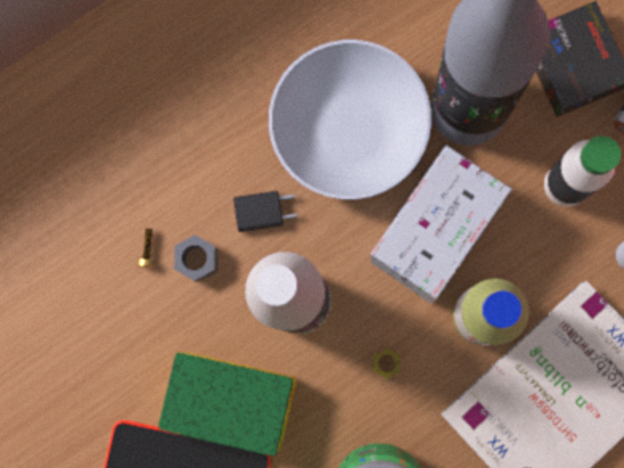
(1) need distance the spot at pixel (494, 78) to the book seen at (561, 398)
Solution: ~31.2cm
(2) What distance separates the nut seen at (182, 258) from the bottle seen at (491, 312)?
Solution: 30.2cm
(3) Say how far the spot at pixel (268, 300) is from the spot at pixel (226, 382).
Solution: About 17.2cm.
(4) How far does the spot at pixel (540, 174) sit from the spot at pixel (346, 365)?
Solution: Approximately 26.3cm.
